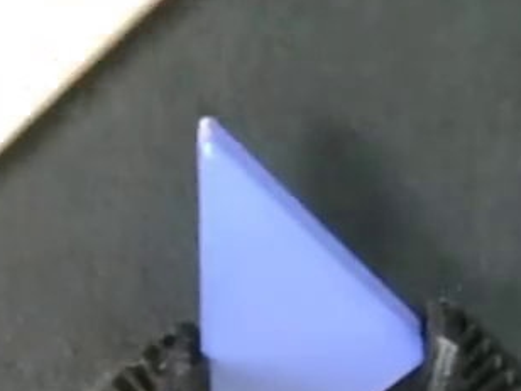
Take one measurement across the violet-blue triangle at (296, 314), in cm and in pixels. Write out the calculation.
True size ~ 3.5 cm
Edge pixels: (199, 316), (413, 312)
Size in the image = sqrt((413 - 199)**2 + (316 - 312)**2) = 214 px
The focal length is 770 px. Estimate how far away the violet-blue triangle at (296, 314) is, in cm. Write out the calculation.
Distance from the camera = focal length * true size / size in the image = 770 * 3.5 / 214 = 12.6 cm
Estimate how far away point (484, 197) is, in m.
0.130
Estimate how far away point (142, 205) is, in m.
0.130
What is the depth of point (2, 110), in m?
0.121
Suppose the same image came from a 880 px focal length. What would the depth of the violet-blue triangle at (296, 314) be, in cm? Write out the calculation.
Distance from the camera = focal length * true size / size in the image = 880 * 3.5 / 214 = 14.4 cm
